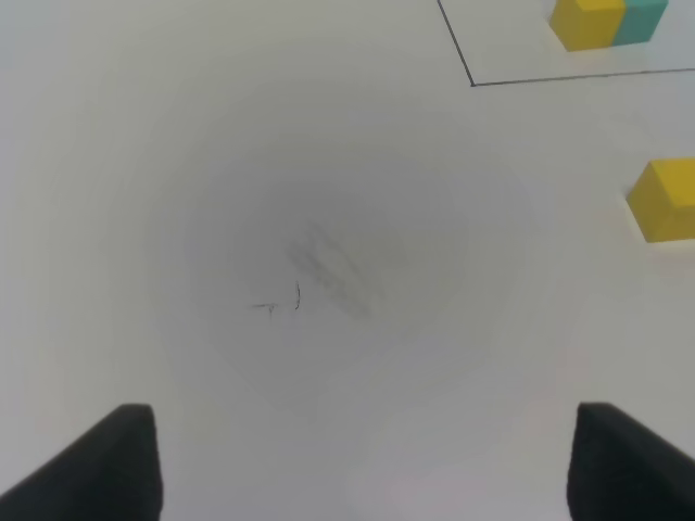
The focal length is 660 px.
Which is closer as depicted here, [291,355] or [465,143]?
[291,355]

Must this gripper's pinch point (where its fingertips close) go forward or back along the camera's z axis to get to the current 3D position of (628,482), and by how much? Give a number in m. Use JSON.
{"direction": "back", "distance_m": 0.022}

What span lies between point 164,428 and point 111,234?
13.6 centimetres

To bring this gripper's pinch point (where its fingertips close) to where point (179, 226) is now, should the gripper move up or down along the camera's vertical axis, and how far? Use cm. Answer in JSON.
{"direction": "up", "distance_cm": 5.5}

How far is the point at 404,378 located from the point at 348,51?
29.0cm

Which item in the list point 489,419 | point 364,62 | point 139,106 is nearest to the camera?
point 489,419

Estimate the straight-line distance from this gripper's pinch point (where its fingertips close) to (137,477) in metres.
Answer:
0.042

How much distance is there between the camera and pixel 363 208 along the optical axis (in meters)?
0.441

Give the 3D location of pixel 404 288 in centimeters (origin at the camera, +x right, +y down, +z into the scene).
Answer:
(3.2, 1.5, 40.7)

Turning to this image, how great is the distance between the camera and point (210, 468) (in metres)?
0.335

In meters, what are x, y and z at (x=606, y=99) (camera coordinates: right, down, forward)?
(0.199, -0.130, 0.522)

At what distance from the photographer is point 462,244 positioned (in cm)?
42.9

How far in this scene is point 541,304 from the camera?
0.407 m

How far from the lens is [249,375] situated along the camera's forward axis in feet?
1.202

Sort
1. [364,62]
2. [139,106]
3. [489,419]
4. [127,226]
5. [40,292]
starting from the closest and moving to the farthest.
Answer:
[489,419] < [40,292] < [127,226] < [139,106] < [364,62]

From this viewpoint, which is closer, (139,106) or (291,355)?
(291,355)

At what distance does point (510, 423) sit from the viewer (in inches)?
14.17

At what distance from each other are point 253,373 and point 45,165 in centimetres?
21.2

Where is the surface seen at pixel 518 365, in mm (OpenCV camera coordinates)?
(95, 58, 381)

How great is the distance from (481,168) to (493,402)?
0.585 feet

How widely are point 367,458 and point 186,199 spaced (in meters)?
0.208

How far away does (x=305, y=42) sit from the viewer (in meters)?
0.537

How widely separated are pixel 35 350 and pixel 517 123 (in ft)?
1.186

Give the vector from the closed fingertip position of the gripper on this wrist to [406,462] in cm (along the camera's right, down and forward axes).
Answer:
(2.4, 7.3, 22.0)

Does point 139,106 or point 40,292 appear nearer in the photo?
point 40,292

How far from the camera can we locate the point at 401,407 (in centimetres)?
36.1

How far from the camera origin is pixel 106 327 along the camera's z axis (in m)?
0.378
